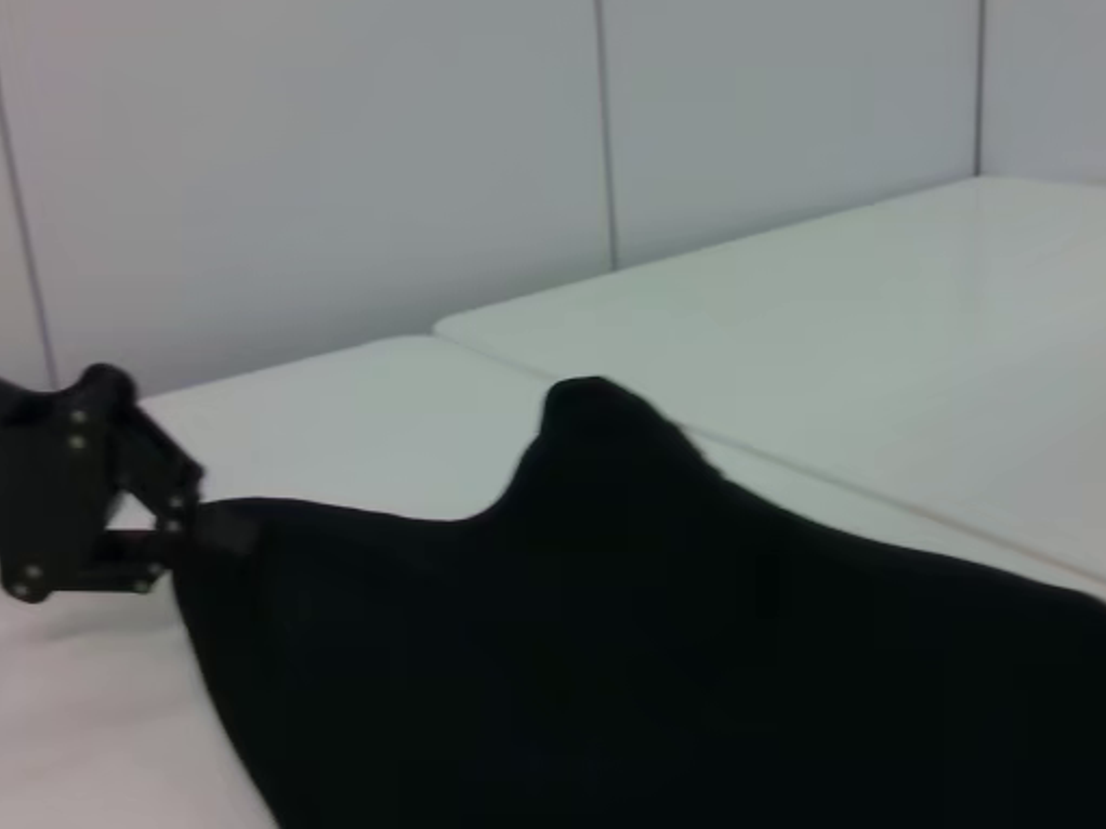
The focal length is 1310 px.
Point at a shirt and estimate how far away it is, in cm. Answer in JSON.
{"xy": [730, 678], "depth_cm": 40.8}
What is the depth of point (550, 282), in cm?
92.0
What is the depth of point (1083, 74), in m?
1.060
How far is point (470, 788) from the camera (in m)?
0.365
